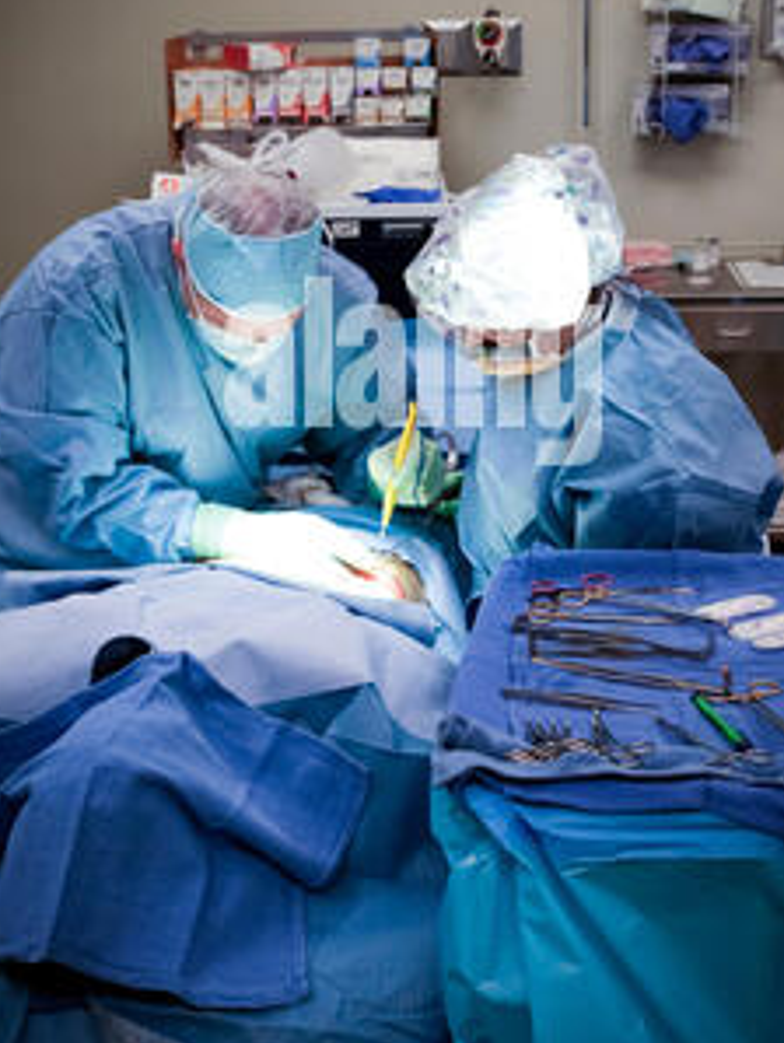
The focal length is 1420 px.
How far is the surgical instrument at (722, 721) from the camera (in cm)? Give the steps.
Edge pixels: (693, 694), (747, 752)
True size ≈ 7.8 cm
Size in pixels = sqrt((747 - 693)^2 + (752 - 694)^2) = 79 px
Depth = focal length * true size / size in pixels = 1420 * 7.8 / 79 = 140.2 cm
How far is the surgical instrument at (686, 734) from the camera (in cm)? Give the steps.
Edge pixels: (652, 718), (715, 751)
True size ≈ 6.9 cm
Size in pixels = sqrt((715 - 652)^2 + (751 - 718)^2) = 71 px
Depth = focal length * true size / size in pixels = 1420 * 6.9 / 71 = 138.0 cm
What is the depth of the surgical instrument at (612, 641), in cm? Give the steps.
Edge pixels: (513, 632), (715, 645)
True size ≈ 22.7 cm
Size in pixels = sqrt((715 - 513)^2 + (645 - 632)^2) = 202 px
Depth = focal length * true size / size in pixels = 1420 * 22.7 / 202 = 159.6 cm
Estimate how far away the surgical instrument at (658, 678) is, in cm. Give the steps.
Edge pixels: (533, 659), (780, 694)
True size ≈ 26.4 cm
Size in pixels = sqrt((780 - 533)^2 + (694 - 659)^2) = 249 px
Depth = focal length * true size / size in pixels = 1420 * 26.4 / 249 = 150.6 cm
